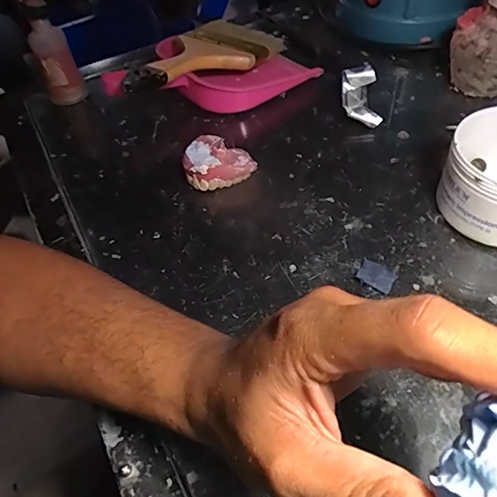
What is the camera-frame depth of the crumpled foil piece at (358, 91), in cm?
43.9
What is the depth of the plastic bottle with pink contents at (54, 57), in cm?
47.8
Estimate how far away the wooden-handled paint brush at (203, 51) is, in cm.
46.6
